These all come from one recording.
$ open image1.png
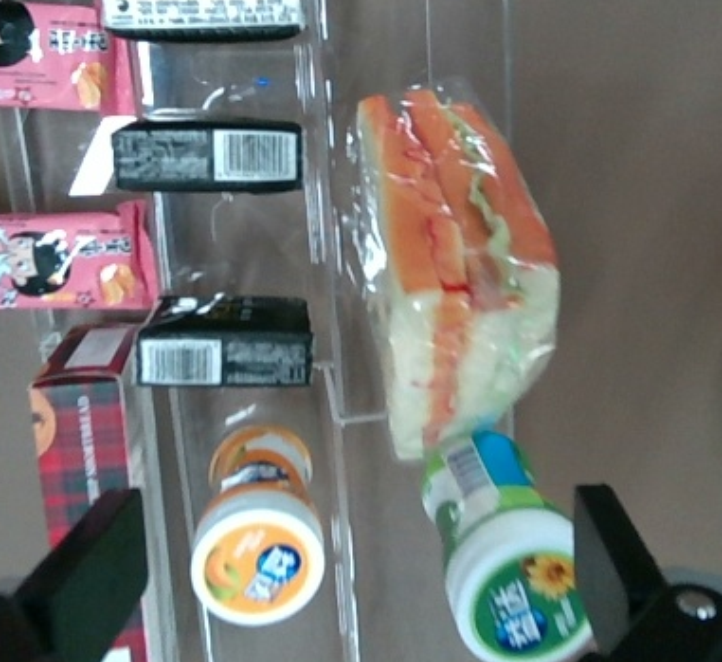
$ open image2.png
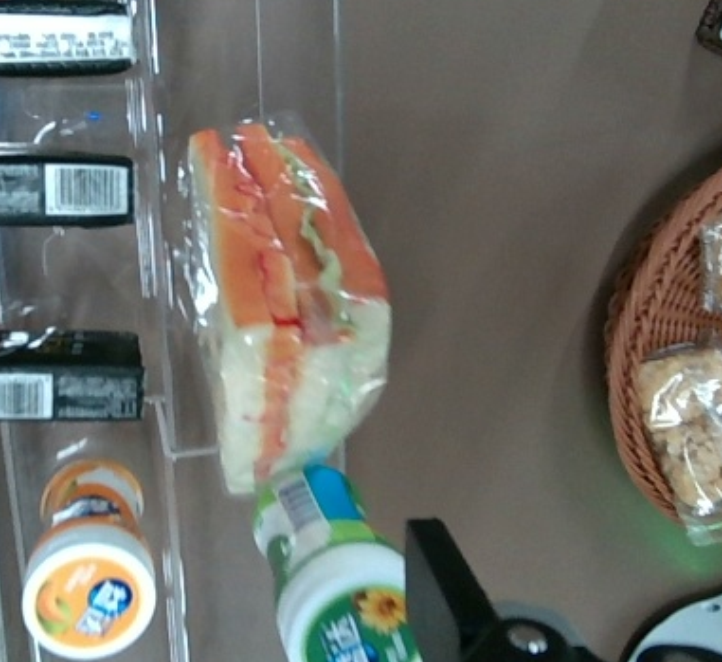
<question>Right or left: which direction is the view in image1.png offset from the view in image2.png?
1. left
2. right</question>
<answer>1. left</answer>
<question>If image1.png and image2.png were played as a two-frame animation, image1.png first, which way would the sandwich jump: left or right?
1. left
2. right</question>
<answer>1. left</answer>
